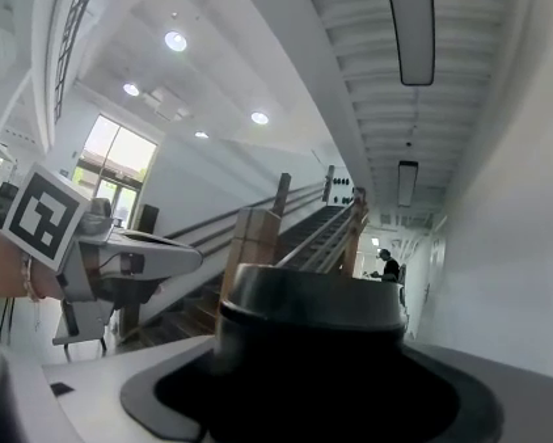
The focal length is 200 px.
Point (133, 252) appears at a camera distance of 0.18 m.
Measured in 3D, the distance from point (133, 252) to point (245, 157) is 2.98 m.
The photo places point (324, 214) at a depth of 4.76 m.
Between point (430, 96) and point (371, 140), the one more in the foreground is point (430, 96).
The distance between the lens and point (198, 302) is 2.04 m.
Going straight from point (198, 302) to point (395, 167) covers 2.98 m.
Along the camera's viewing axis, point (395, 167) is 2.38 m out.
